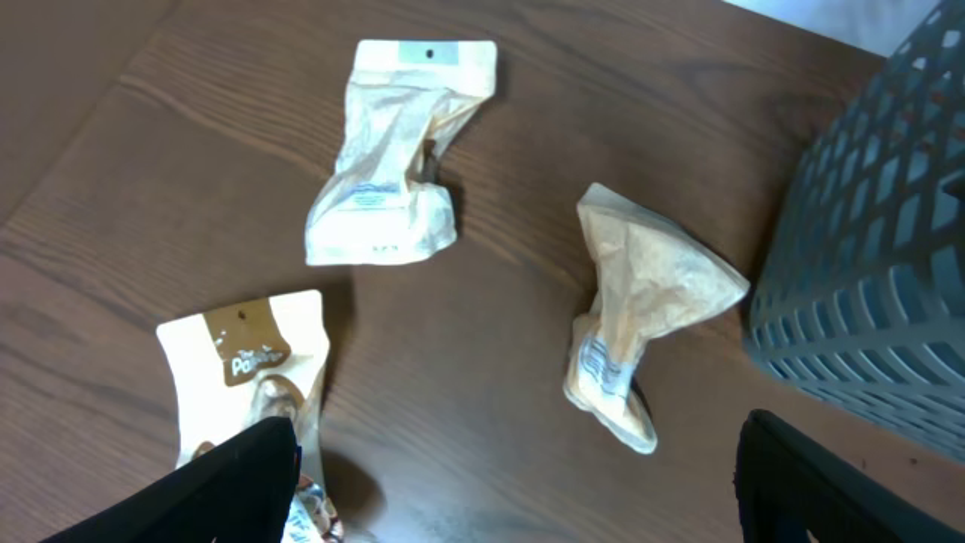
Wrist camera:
Suppose the tan packet at (671, 285) and the cream packet at (419, 82) swapped spots. In the image, which side of the cream packet at (419, 82) would the tan packet at (671, 285) then be on: left or right?
[A] left
[B] right
Answer: A
Splitting the image with a vertical line between the cream packet at (419, 82) and the tan packet at (671, 285), is the tan packet at (671, 285) in the right or left part?
[A] left
[B] right
Answer: B
Trimming the image upward from its lower edge, which of the cream packet at (419, 82) or the tan packet at (671, 285) is the first to be trimmed off?
[A] the tan packet
[B] the cream packet
Answer: A
